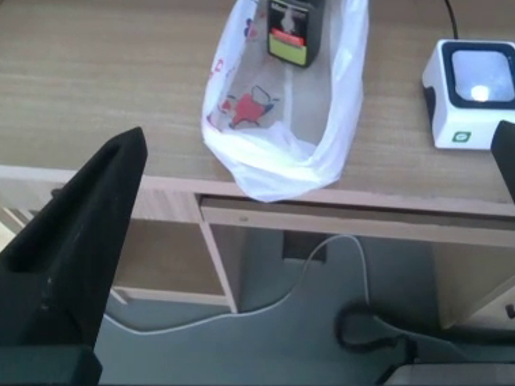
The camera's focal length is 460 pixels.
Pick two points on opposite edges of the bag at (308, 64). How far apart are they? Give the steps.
Actual size ≈ 15.2 cm
Opposite edges: (214, 57), (362, 69)
Apparent size = √((362 - 214)² + (69 - 57)²) = 148 px
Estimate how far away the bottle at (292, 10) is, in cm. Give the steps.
Actual size ≈ 6.2 cm
Opposite edges: (268, 8), (322, 13)
Apparent size = √((322 - 268)² + (13 - 8)²) = 54 px
Distance from the camera = focal length · actual size / apparent size = 460 · 6.2 / 54 = 52.8 cm
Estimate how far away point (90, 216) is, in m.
0.10
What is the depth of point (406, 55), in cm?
59.0
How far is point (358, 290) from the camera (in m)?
1.13
